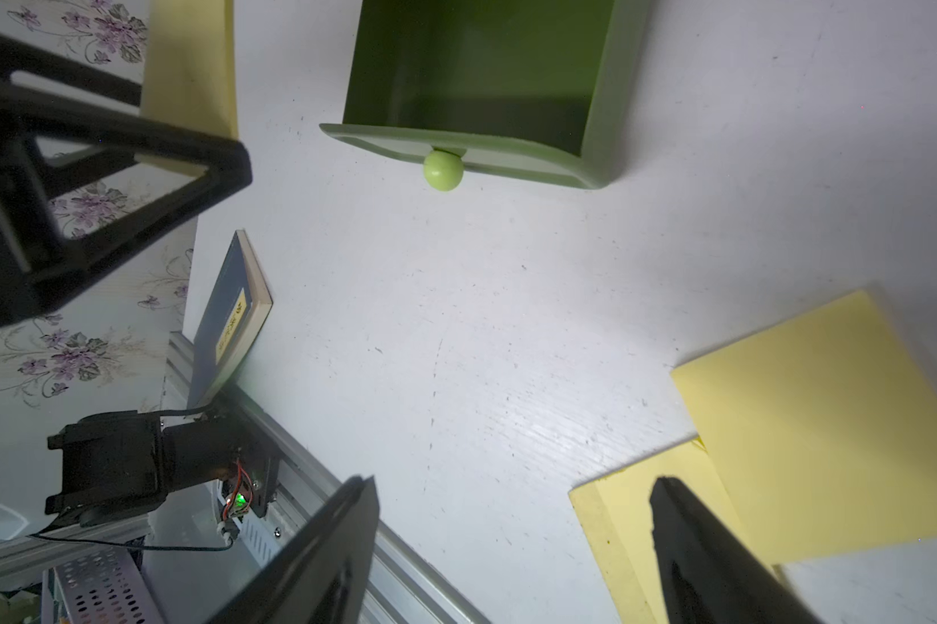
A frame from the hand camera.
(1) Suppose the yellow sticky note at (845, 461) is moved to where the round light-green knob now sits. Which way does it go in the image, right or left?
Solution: left
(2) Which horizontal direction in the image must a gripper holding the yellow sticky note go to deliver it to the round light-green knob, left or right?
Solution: left
